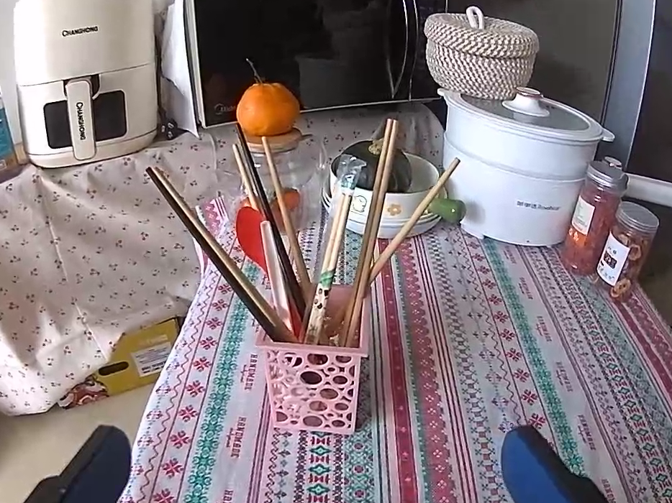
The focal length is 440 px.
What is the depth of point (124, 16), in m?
0.500
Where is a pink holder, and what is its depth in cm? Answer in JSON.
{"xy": [311, 383], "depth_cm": 31.8}
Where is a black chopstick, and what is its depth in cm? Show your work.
Position in the image: (296, 292)
Opposite edges: (239, 141), (304, 314)
Size in pixels = √((304 − 239)² + (314 − 141)²) = 185 px
Physical size ≈ 14.5 cm
Depth = focal length × physical size ÷ size in pixels = 440 × 14.5 ÷ 185 = 34.5 cm
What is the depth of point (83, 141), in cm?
52.1
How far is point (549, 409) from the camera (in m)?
0.358
